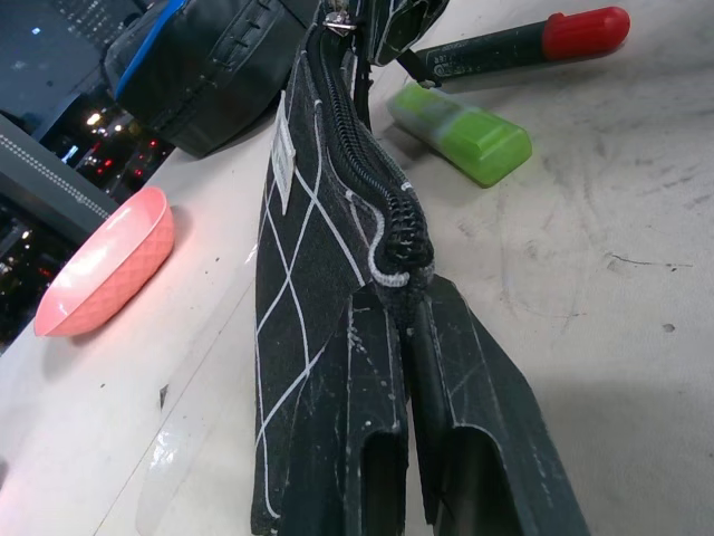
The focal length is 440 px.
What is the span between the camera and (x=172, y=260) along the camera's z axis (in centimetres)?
36.3

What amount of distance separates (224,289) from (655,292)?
225 millimetres

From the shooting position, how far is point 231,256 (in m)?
0.299

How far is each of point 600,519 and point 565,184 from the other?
109 millimetres

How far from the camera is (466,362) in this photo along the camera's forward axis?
65 mm

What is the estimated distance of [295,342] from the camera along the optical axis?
152mm

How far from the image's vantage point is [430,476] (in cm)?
6.4

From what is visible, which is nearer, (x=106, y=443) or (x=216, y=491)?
(x=216, y=491)

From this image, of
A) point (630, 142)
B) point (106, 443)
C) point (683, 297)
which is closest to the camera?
point (683, 297)

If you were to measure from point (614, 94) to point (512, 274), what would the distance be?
0.089m

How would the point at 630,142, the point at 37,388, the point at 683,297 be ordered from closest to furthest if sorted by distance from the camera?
the point at 683,297 → the point at 630,142 → the point at 37,388

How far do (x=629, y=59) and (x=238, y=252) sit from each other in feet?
0.771

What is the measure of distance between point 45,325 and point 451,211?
0.342 m

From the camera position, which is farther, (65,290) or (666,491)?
(65,290)

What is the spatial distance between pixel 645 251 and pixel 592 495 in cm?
6.8

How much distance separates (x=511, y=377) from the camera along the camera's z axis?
0.064 m

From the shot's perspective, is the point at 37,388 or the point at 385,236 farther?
the point at 37,388

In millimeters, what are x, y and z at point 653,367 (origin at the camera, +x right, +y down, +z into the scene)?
(70, 22, 103)

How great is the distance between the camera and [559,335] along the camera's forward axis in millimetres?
122

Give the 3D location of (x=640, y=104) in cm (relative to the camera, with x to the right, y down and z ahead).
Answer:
(10.4, -6.2, 15.9)

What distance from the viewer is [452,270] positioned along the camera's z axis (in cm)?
16.3

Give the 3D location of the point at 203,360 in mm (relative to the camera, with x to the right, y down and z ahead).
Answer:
(-81, 47, 236)

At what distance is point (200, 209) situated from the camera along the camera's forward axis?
0.401 meters
